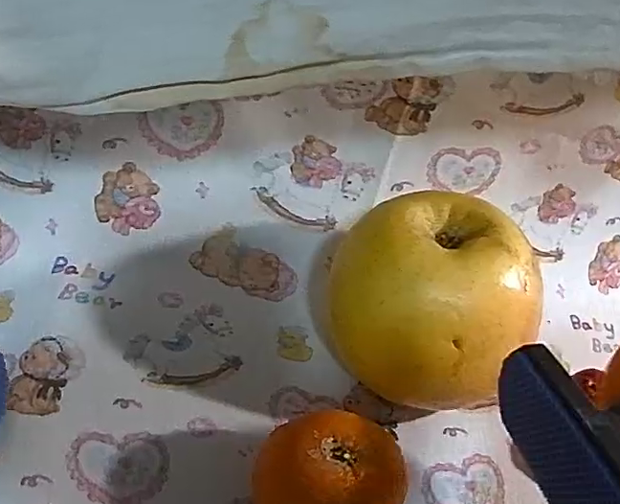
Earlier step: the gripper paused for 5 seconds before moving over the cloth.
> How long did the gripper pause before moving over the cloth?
5 seconds
> point (183, 387) vs point (439, 303), which is further away
point (183, 387)
> For this image, determine the depth of the big yellow apple @ (434, 298). Give it in cm. Digits only.
19.5
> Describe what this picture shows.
Fruit rests on a pale printed cloth, with a dark gripper finger reaching in from the lower right.
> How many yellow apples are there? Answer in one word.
One
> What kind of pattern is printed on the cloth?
It has a childish print of teddy bears, rocking horses and hearts.
> what depth is point (23, 503) at
Give it in cm. Digits only.
17.3
